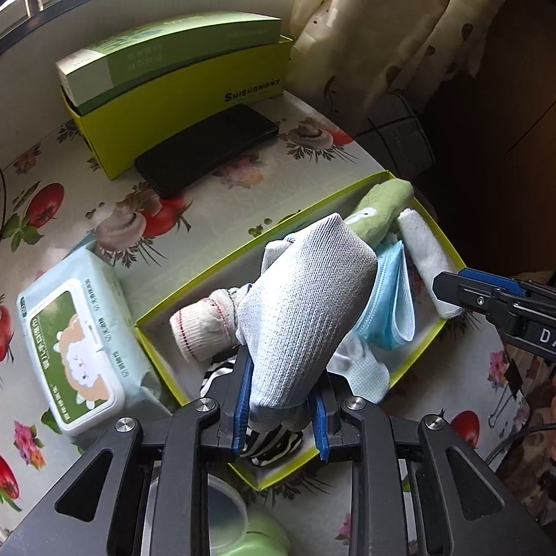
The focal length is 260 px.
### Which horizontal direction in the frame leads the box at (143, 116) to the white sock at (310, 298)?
Right.

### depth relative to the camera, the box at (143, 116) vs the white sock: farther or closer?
Farther.

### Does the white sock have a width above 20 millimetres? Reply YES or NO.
YES.

